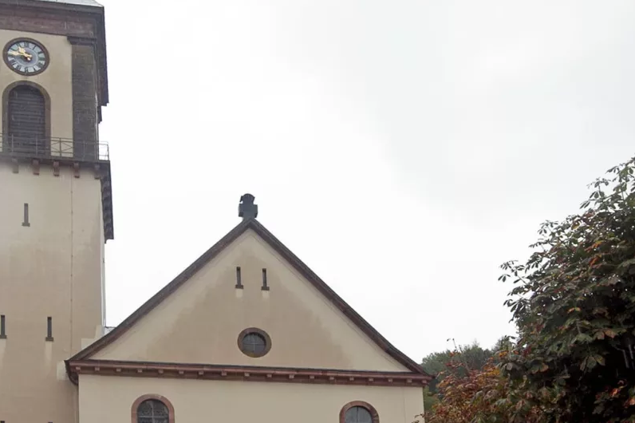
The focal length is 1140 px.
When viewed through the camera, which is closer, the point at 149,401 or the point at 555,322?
the point at 555,322

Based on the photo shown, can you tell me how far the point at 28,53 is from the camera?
42801mm

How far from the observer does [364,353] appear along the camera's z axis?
134 ft

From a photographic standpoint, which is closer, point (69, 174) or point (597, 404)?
point (597, 404)

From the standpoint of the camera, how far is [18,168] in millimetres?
41049

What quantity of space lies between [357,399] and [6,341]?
12.4 meters

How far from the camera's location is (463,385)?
22894 millimetres

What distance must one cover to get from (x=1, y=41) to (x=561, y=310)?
109ft

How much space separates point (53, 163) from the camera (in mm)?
41283

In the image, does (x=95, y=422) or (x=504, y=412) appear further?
(x=95, y=422)

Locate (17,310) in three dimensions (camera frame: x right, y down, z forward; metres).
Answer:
(-10.51, 3.46, 39.42)

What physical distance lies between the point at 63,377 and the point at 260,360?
6.84 meters

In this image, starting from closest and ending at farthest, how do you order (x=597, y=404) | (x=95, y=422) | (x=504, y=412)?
(x=597, y=404), (x=504, y=412), (x=95, y=422)

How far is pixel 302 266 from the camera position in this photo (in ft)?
135

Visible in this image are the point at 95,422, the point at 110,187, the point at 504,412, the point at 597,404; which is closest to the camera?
the point at 597,404

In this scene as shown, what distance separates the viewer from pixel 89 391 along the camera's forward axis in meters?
37.0

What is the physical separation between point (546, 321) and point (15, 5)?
33.3m

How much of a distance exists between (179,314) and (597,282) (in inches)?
1065

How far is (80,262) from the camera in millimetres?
40797

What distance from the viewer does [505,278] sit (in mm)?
15798

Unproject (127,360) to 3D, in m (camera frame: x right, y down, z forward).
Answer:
(-6.38, 4.98, 37.73)

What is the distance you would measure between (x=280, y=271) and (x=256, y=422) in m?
5.56

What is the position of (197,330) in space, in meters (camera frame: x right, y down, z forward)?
(-4.16, 4.10, 39.07)
